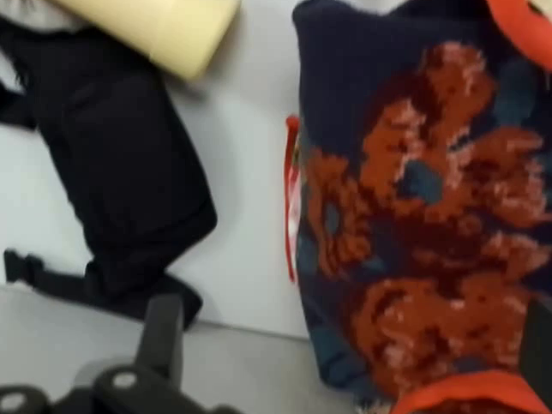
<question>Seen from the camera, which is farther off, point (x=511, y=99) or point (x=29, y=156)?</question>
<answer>point (x=29, y=156)</answer>
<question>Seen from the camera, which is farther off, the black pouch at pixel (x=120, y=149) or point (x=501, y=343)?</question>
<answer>black pouch at pixel (x=120, y=149)</answer>
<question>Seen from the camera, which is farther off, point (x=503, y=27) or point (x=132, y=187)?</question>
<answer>point (x=132, y=187)</answer>
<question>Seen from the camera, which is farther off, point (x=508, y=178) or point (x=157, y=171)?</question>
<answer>point (x=157, y=171)</answer>
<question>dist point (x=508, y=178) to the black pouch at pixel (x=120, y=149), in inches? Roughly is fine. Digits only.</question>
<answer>15</answer>
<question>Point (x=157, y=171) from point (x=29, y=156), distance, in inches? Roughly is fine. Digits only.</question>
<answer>7</answer>
